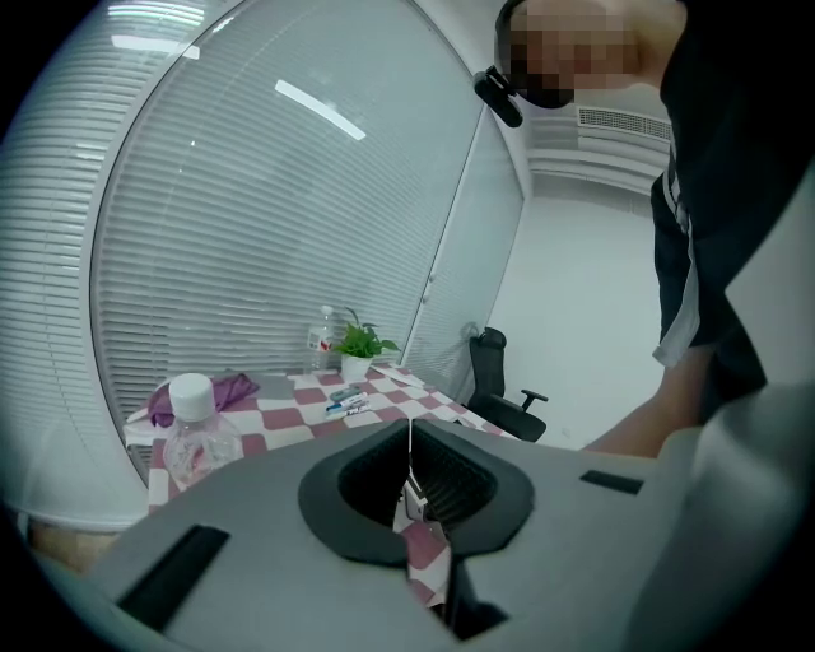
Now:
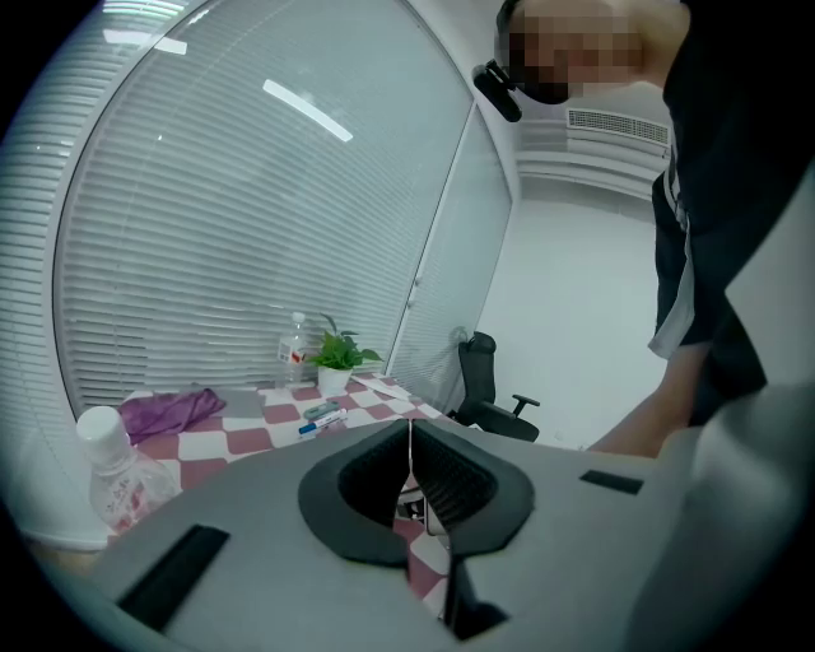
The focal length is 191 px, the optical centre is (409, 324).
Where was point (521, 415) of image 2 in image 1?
[529, 410]
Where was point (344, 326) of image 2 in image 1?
[363, 319]
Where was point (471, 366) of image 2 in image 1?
[482, 360]
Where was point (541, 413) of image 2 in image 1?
[549, 407]
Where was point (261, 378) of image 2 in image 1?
[286, 366]
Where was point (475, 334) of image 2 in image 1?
[486, 329]
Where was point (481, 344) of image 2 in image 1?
[492, 339]
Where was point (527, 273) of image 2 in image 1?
[538, 270]
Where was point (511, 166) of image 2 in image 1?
[522, 163]
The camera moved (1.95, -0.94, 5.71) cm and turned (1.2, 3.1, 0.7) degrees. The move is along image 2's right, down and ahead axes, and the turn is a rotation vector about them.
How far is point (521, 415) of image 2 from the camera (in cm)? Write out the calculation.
Same point in image 1: (529, 410)
Lens distortion: too large to triangulate
Estimated depth: about 157.9 cm
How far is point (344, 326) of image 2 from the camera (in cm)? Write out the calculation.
Same point in image 1: (363, 319)
Lens distortion: small
Without the rotation = (363, 319) rotated by (-1.2, -3.1, -0.7) degrees = (352, 324)
Parallax in x = 352 - 344 = 8 px, too small to triangulate
Estimated depth: about 65.7 cm
